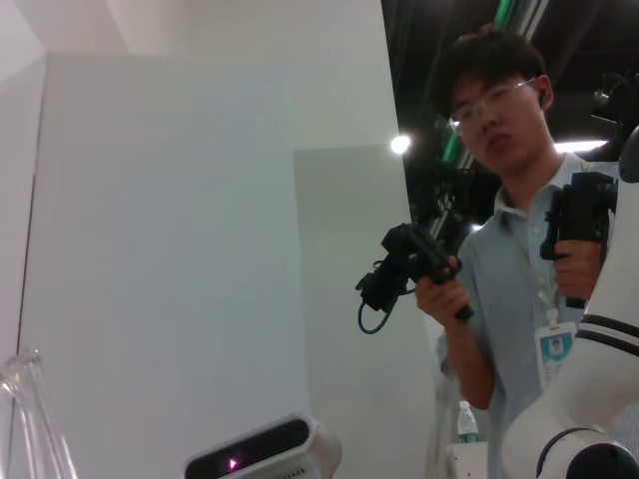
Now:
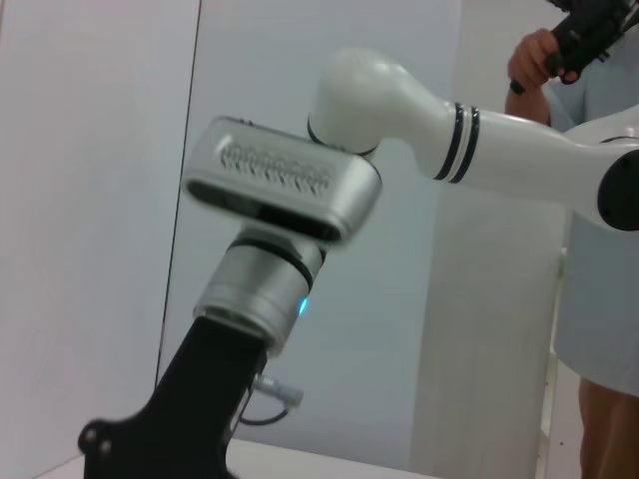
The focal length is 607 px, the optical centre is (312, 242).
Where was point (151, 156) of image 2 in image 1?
out of view
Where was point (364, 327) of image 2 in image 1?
out of view
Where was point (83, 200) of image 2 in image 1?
out of view
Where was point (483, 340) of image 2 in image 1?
out of view
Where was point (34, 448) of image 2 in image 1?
out of view
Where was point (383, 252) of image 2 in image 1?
out of view
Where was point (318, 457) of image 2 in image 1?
out of view
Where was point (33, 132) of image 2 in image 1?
out of view
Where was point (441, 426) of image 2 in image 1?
out of view
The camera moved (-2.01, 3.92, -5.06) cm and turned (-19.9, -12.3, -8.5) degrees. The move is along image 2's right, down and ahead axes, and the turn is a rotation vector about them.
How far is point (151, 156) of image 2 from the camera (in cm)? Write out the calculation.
Same point in image 1: out of view, so can't triangulate
Estimated depth ~ 82.7 cm
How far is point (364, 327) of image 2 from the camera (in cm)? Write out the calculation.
Same point in image 1: out of view, so can't triangulate
Estimated depth ~ 89.0 cm
